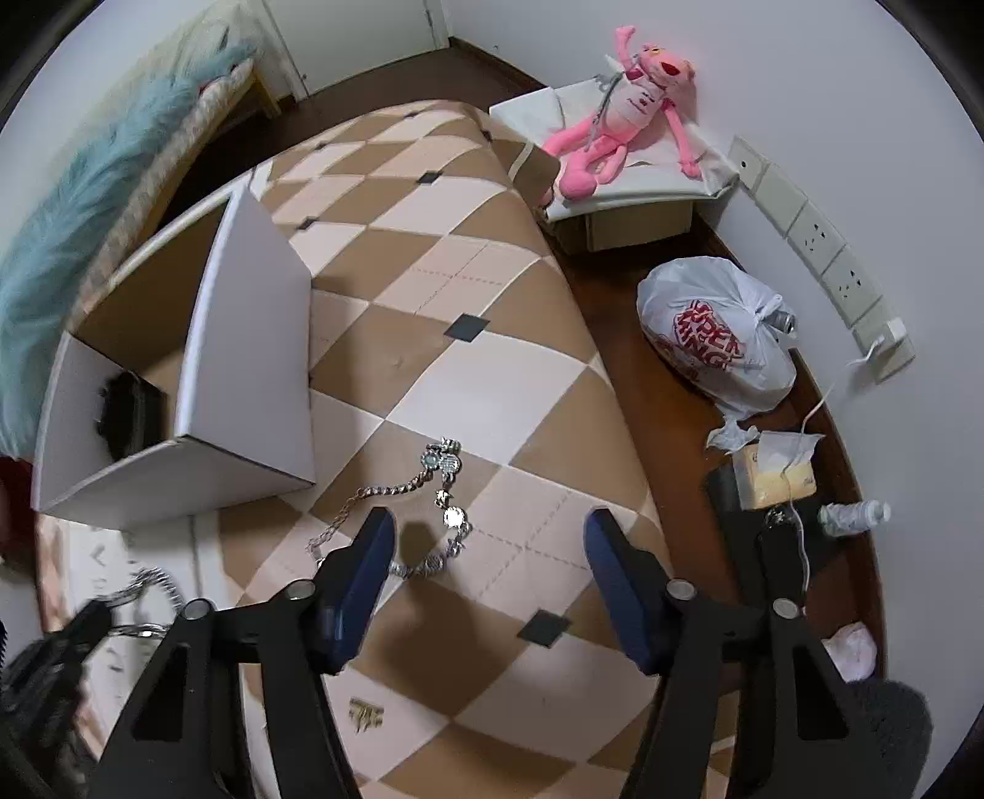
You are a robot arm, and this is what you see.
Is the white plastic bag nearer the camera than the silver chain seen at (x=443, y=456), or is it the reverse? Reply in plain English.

Between the white plastic bag and the silver chain seen at (x=443, y=456), the one closer to the camera is the silver chain.

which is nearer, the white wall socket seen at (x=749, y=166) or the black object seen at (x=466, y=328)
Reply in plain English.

For the white wall socket seen at (x=749, y=166) versus the black object seen at (x=466, y=328), closer to the camera is the black object.

